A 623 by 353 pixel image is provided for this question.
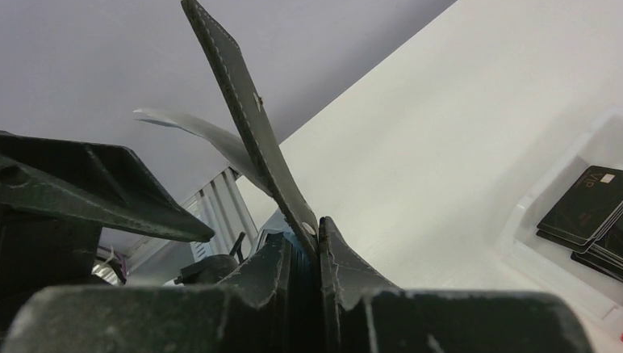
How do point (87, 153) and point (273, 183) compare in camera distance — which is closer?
point (273, 183)

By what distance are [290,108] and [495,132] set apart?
0.361 meters

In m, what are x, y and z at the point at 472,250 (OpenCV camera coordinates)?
(0.191, 0.088, 0.411)

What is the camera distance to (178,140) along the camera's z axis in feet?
2.016

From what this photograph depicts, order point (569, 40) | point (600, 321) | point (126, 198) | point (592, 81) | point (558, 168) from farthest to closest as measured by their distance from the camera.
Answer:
point (569, 40) → point (592, 81) → point (558, 168) → point (600, 321) → point (126, 198)

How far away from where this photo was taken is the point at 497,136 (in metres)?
0.467

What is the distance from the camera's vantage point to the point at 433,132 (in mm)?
516

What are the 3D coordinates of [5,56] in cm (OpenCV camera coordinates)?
(-38.2, -15.0, 43.5)

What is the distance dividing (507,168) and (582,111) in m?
0.114

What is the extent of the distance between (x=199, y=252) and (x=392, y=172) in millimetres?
366

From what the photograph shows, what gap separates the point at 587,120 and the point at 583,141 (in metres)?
0.110

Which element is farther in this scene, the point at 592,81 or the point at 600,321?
the point at 592,81

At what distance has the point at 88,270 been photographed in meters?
0.201

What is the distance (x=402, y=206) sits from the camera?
482 millimetres

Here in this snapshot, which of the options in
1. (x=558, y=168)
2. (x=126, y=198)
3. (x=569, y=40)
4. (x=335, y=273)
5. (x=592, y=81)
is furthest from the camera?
(x=569, y=40)

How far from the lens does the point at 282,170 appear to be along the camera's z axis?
0.111 metres

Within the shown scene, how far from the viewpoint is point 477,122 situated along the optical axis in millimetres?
490

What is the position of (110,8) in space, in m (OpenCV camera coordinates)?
(-0.260, -0.217, 0.451)

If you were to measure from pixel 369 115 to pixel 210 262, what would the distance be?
349 mm

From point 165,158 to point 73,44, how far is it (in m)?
0.226

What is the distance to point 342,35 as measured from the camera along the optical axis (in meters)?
0.624

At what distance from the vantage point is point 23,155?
0.152 metres

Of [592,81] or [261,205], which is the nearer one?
[592,81]
